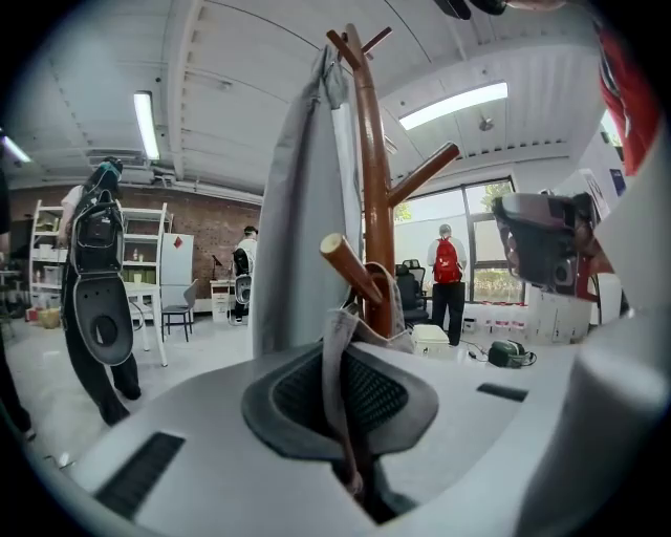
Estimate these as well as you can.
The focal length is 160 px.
Out of pixel 226,292 and pixel 221,220, which is closer in? pixel 226,292
Can you see whether pixel 191,244 or pixel 314,163 is farther from the camera? pixel 191,244
How far away from the viewer does pixel 244,178 sit (metres)? Digits only. 2.83
